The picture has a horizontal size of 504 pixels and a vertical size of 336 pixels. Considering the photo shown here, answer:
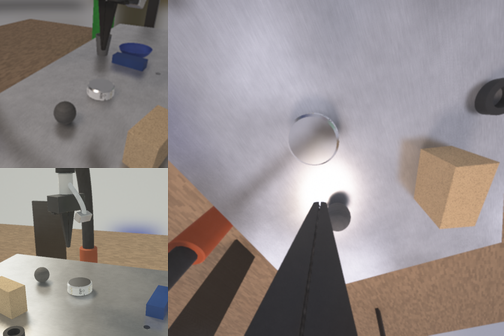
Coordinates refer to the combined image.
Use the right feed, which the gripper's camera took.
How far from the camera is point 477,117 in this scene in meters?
0.25

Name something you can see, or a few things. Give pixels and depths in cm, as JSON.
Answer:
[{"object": "ball", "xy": [339, 216], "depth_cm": 27.0}, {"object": "box", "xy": [453, 185], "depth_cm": 20.1}, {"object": "can", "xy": [313, 139], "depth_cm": 22.4}]

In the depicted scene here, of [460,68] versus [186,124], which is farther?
[186,124]

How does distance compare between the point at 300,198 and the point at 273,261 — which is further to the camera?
the point at 273,261

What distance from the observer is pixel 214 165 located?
0.913ft

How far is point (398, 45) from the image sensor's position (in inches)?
8.07

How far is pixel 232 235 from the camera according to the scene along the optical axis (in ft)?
5.38

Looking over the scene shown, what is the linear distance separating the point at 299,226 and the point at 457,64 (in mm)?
426

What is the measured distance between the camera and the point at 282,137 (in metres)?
0.26

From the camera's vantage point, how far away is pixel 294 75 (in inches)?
8.62

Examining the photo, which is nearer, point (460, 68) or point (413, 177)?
point (460, 68)

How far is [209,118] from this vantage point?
243 mm

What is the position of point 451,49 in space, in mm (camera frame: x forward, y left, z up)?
(207, -170, 174)

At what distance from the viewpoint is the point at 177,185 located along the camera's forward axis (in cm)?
136.2

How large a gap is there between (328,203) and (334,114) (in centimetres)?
18.8

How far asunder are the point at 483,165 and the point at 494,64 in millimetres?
163

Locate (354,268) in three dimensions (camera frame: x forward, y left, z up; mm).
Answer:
(413, -55, -294)

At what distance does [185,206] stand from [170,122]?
1834 mm
